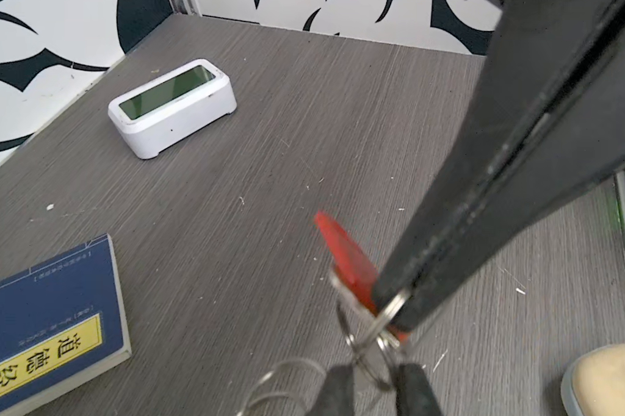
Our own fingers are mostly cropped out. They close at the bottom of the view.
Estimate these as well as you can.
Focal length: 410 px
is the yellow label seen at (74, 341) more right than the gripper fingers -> No
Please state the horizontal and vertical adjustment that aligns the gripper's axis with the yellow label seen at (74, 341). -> Left by 9.6 in, down by 7.6 in
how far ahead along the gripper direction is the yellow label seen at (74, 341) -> 7.1 in
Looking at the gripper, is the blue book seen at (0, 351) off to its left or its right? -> Left
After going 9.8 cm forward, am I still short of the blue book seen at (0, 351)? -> Yes
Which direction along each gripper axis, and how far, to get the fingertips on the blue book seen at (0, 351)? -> Left by 11.8 in, down by 7.7 in, forward by 6.9 in
